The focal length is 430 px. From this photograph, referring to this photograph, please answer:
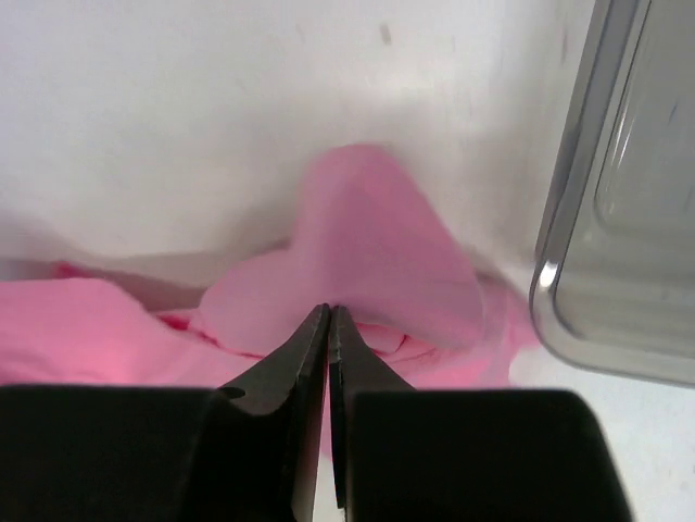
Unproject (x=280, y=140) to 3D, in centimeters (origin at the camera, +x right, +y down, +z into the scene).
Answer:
(-5.0, -9.3, 31.4)

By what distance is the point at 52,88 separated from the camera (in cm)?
32.3

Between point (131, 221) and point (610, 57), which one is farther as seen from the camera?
point (131, 221)

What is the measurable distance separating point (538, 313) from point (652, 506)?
0.267 m

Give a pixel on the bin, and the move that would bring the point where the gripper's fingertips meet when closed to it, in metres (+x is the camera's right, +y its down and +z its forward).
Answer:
[630,218], offset (0.207, -0.052, 0.150)

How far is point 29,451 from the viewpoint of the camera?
0.102ft

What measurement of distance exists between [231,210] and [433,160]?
15.8 cm

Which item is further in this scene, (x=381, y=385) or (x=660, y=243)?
(x=660, y=243)

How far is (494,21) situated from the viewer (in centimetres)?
27.5

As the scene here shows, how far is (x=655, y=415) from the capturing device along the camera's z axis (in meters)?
0.339

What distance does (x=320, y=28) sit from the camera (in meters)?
0.289

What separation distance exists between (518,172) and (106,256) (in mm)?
335

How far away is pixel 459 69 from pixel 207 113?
183 millimetres

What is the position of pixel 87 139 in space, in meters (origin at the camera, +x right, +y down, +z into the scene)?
(-0.205, -0.101, 0.331)

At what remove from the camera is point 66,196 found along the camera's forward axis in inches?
13.65

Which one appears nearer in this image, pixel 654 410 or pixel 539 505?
pixel 539 505

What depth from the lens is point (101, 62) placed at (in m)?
0.313

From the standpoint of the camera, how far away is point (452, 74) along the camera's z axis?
28.7 centimetres
